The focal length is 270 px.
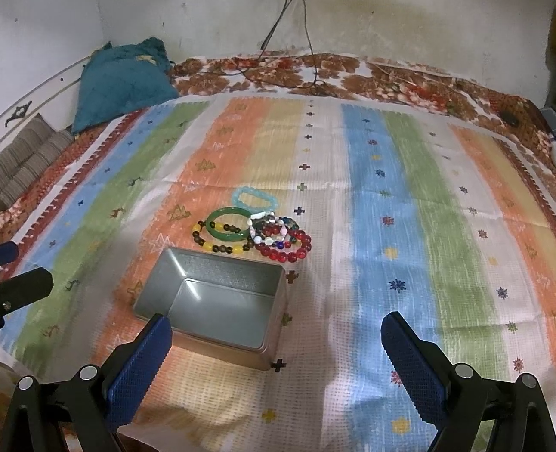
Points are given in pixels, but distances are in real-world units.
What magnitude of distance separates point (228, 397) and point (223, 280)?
0.437ft

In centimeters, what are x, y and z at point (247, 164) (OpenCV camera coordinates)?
(-5.8, -11.6, 48.8)

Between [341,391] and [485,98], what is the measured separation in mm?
1122

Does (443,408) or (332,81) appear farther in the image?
(332,81)

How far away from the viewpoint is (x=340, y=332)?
257 mm

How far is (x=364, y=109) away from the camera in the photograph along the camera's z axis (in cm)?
65.6

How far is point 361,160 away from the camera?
48.2cm

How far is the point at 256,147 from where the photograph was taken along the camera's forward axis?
1.732 feet

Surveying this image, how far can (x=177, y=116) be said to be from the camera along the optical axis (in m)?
0.666

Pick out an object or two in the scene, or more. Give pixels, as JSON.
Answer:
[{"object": "green bangle", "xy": [228, 225]}]

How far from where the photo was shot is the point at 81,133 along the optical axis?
67.8 centimetres

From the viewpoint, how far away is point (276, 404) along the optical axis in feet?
0.700

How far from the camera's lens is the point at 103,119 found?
696 mm

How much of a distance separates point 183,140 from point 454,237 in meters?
0.581

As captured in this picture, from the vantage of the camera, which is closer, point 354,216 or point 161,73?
point 354,216

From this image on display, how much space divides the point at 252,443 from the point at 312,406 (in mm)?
68

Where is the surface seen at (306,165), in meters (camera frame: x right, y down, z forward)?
(0.051, -0.112, 0.478)

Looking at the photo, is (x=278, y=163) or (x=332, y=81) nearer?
(x=278, y=163)
